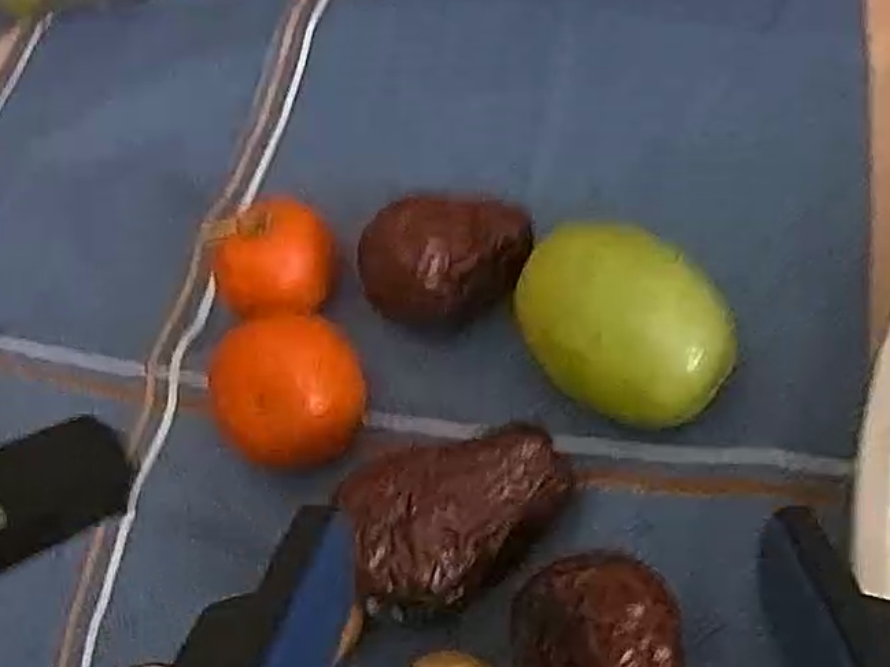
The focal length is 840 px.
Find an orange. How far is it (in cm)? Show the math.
Pixel: (290, 394)
Opposite edges: (282, 314), (293, 466)
Size in pixels = √((293 − 282)² + (466 − 314)²) = 152 px
Physical size ≈ 3.6 cm
Distance from the camera = focal length × physical size ÷ size in pixels = 840 × 3.6 ÷ 152 = 19.9 cm
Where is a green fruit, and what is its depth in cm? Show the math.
Pixel: (624, 320)
Opposite edges: (526, 267), (724, 379)
Size in pixels = √((724 − 526)² + (379 − 267)²) = 227 px
Physical size ≈ 4.8 cm
Distance from the camera = focal length × physical size ÷ size in pixels = 840 × 4.8 ÷ 227 = 17.8 cm
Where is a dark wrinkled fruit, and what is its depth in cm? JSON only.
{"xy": [594, 618], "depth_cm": 14.5}
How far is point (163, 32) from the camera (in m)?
0.324
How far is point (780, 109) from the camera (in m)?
0.218
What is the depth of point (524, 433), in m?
0.181
